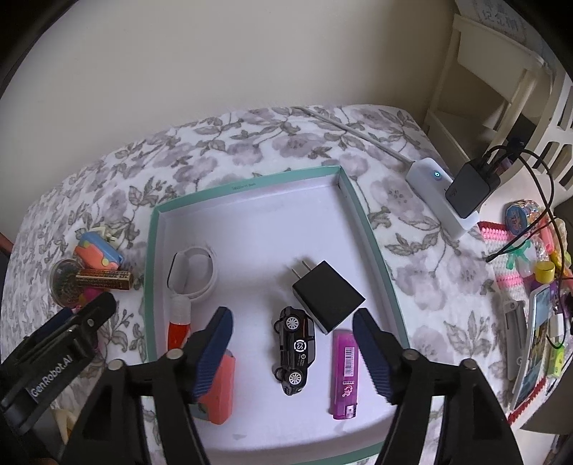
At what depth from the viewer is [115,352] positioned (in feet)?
0.60

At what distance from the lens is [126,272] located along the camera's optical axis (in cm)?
21.7

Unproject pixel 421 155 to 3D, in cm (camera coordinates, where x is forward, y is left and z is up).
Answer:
(29.5, -21.8, 16.2)

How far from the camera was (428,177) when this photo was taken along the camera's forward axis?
0.777 feet

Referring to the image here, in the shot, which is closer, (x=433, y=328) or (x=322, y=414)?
(x=322, y=414)

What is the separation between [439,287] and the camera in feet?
0.67

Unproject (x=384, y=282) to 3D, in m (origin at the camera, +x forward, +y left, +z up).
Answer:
(0.193, -0.088, -0.028)

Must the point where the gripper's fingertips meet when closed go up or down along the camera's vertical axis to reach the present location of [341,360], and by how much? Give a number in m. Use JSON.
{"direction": "down", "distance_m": 0.058}

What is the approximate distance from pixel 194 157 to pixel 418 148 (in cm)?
37.1

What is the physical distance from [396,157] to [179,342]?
364mm

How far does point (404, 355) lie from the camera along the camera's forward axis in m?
0.07

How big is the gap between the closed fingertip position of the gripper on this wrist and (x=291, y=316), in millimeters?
40

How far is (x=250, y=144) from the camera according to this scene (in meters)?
0.30

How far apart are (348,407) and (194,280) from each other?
0.20 meters

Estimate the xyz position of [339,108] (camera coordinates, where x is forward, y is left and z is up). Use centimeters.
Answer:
(34.8, -9.3, 27.2)

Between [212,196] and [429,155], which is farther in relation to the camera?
[429,155]

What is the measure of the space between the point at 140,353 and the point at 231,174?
0.26 meters

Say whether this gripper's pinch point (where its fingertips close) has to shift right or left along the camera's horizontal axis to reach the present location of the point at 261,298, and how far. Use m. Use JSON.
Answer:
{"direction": "left", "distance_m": 0.029}

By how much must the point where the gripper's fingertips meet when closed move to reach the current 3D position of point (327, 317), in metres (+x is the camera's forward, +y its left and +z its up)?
(0.040, -0.029, -0.016)

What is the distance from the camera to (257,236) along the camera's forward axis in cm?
23.6

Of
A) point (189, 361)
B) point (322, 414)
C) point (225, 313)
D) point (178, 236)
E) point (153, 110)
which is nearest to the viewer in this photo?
point (189, 361)

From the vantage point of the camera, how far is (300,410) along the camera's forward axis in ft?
0.53

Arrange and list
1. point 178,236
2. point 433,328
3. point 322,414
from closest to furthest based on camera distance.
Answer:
1. point 322,414
2. point 433,328
3. point 178,236

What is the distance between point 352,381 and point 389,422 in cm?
6.9

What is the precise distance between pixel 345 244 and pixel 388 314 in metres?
0.09

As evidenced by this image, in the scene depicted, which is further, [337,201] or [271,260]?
[337,201]

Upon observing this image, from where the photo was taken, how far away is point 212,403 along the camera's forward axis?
0.15 metres
